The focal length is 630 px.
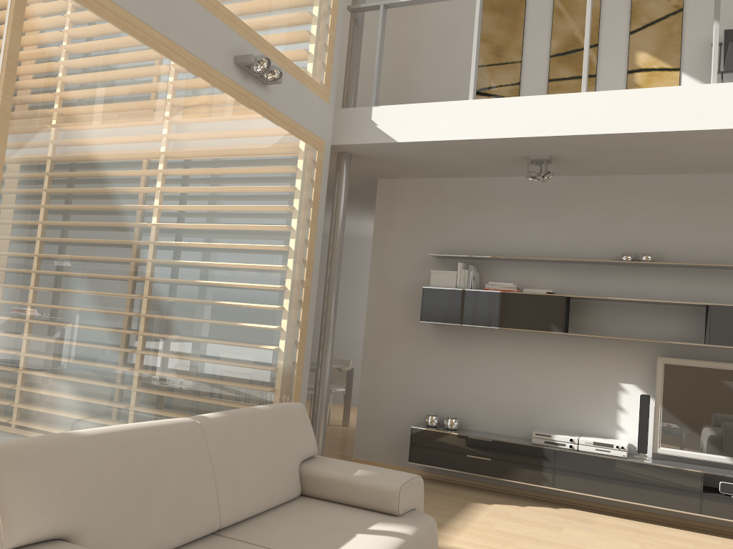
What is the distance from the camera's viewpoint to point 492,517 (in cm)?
452

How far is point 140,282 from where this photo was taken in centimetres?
329

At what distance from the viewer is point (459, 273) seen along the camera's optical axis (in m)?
5.44

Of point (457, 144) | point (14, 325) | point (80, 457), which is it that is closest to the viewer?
point (80, 457)

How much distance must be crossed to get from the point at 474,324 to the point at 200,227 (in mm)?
2553

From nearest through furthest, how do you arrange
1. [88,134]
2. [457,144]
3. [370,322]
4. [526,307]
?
1. [88,134]
2. [457,144]
3. [526,307]
4. [370,322]

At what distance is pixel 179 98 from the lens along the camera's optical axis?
11.4ft

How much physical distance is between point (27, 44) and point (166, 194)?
39.5 inches

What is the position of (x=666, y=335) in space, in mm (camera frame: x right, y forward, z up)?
(2352, 4971, -479)

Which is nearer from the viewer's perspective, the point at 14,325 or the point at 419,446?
the point at 14,325

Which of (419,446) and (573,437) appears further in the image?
(419,446)

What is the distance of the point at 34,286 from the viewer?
2.72 metres

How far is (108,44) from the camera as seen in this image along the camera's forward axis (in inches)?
119

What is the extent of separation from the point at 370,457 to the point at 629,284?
2.73 metres

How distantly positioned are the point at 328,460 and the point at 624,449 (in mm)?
2657

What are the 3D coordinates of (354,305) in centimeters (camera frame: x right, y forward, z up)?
(-19, 1028, -50)

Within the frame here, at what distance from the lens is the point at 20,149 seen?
263 cm

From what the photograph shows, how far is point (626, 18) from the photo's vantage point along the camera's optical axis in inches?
211

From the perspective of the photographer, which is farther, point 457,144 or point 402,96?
point 402,96

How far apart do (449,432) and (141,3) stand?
3.85 meters

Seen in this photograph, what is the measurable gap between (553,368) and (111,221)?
12.2 feet

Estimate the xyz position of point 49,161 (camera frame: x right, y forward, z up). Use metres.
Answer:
(-1.38, 2.76, 0.49)

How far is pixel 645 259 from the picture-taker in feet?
16.2
